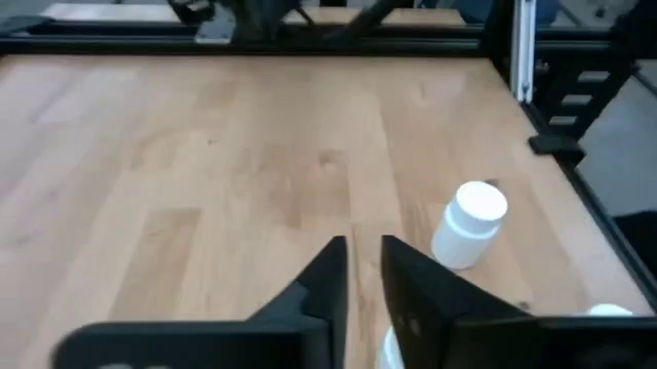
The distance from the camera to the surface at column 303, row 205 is 0.316 metres.
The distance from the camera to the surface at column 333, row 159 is 0.357 metres.
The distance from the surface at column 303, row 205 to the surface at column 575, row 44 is 0.497 metres.
